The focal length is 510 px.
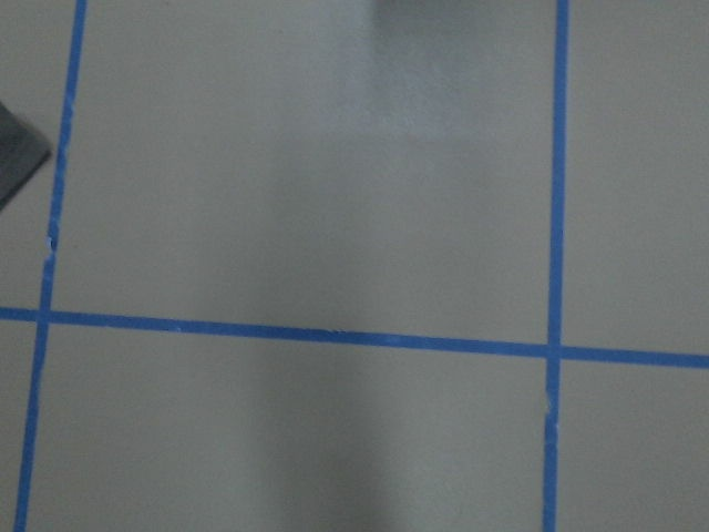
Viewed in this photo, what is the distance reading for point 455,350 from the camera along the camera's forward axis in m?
0.39

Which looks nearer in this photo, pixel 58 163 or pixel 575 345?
pixel 575 345

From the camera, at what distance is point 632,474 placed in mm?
374

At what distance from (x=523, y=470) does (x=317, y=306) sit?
196 millimetres

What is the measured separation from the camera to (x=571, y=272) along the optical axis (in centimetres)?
38.7

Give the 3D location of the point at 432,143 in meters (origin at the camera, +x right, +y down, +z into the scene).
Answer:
(0.060, -0.095, 0.401)

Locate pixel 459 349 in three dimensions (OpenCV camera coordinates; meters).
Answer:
(0.078, 0.065, 0.388)

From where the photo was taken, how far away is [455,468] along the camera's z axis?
381 mm

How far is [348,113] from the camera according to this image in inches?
16.03

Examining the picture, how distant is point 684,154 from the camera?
389 millimetres

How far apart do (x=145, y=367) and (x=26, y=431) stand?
0.354 feet

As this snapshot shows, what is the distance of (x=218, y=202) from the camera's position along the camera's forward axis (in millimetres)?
408

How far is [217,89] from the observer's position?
0.41m

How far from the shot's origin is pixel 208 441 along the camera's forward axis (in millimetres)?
393

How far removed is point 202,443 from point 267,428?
5.2 cm

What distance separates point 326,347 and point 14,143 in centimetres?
30.7

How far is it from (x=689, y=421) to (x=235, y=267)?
1.177ft

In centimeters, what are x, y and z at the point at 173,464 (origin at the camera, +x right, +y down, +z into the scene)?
(-14.0, 15.4, 39.3)

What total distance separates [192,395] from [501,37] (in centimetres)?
37.1

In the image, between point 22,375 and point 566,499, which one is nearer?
point 566,499
